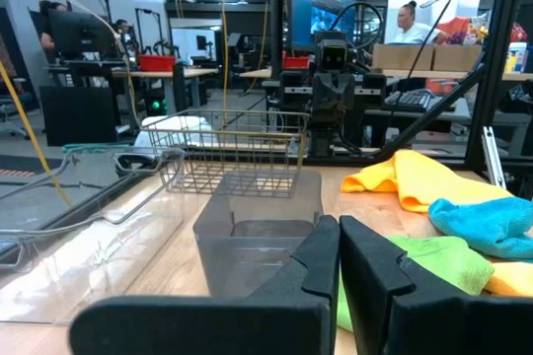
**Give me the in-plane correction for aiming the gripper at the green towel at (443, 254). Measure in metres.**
0.135 to the right and 0.139 down

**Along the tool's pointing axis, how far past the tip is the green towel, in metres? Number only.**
0.204

